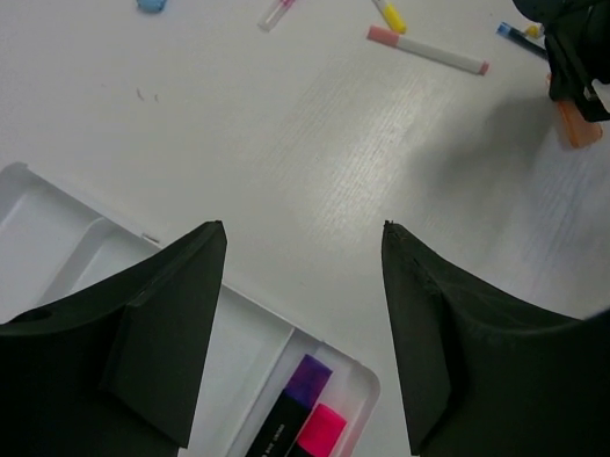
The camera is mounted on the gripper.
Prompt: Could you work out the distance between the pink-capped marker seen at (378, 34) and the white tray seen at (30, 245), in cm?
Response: About 38 centimetres

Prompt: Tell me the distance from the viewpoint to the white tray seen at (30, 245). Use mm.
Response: About 394 millimetres

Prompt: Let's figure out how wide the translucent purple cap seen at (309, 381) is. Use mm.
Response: About 24 millimetres

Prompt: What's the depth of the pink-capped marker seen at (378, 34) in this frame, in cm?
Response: About 45 centimetres

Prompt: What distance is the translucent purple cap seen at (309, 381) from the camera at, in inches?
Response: About 14 inches

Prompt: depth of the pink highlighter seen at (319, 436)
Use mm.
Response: About 341 millimetres

